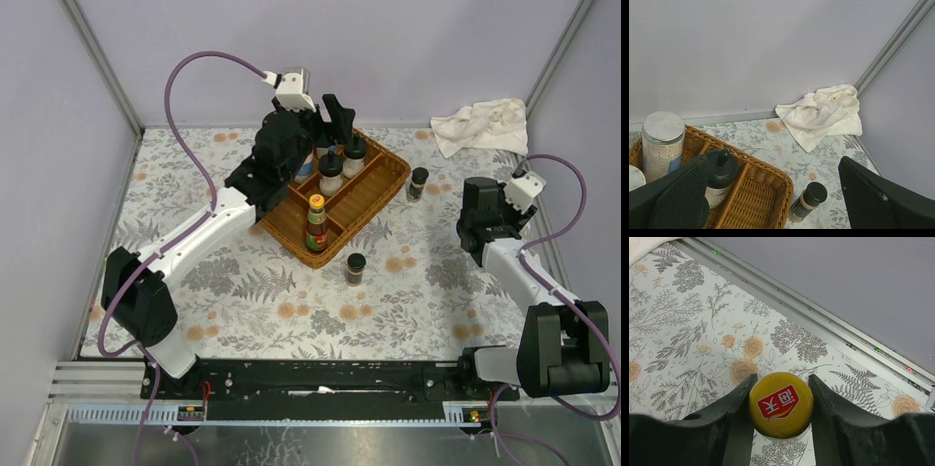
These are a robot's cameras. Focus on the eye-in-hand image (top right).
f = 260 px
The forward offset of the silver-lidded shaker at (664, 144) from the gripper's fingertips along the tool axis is 13.5 cm.
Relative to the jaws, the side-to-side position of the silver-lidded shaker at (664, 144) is 16.1 cm left.
